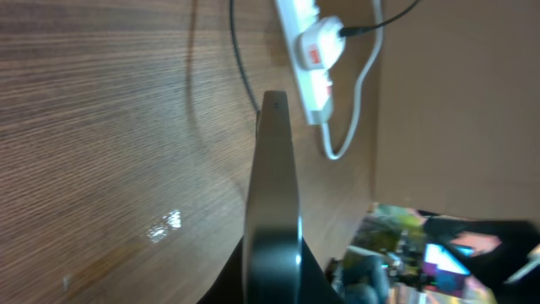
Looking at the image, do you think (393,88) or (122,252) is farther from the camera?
(393,88)

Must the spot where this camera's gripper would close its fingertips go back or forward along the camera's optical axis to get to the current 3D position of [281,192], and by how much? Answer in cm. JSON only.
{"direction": "back", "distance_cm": 3.4}

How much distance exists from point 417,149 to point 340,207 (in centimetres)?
37.6

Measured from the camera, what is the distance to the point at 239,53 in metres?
0.271

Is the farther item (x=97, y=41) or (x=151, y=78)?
(x=151, y=78)

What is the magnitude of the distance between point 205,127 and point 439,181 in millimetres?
828

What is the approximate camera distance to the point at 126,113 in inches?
7.47

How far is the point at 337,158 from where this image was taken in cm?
54.7

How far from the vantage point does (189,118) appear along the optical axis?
23.6 centimetres

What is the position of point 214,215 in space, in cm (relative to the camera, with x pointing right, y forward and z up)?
(-5.7, 27.9, -6.4)

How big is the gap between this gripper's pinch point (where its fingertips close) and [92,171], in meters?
0.141

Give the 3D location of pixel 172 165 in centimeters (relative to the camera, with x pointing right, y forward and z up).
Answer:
(-8.2, 22.8, -1.0)

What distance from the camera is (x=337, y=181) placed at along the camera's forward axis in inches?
23.44

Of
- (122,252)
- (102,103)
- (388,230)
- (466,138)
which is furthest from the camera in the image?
(388,230)

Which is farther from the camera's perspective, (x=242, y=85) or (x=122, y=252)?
(x=242, y=85)

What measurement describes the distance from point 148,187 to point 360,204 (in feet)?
2.331

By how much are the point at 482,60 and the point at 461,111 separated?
0.444 feet

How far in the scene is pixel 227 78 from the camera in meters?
0.269

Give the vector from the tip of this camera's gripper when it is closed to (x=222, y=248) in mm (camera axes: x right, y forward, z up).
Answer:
(-51, 201, -70)

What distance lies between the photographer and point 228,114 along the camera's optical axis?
27.7cm

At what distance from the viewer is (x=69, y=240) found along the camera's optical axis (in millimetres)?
170

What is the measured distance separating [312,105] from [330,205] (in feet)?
0.856

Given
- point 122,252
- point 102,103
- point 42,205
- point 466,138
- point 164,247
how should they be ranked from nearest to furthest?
1. point 42,205
2. point 102,103
3. point 122,252
4. point 164,247
5. point 466,138

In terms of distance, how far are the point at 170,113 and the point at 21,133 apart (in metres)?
0.095

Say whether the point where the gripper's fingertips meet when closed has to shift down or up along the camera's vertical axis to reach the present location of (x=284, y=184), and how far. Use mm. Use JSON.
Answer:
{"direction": "up", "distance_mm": 26}

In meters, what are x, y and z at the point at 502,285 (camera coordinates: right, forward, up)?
(0.188, 0.219, -0.107)

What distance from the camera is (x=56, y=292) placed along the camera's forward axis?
16.7 cm
